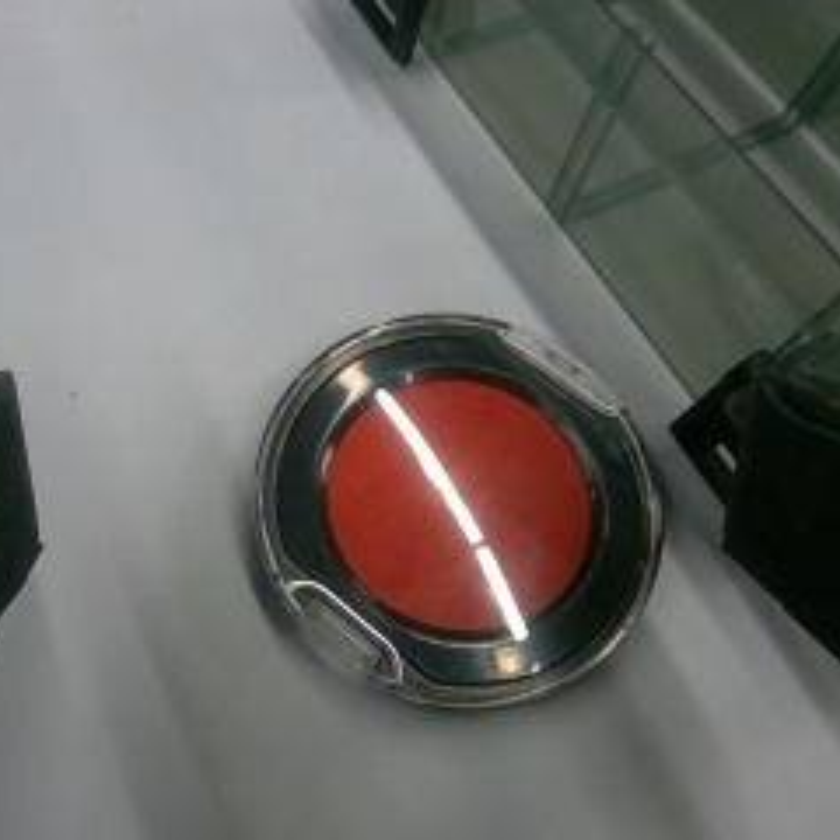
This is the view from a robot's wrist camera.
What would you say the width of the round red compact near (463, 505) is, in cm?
6.1 cm
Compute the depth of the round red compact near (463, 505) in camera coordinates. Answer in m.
0.116 m
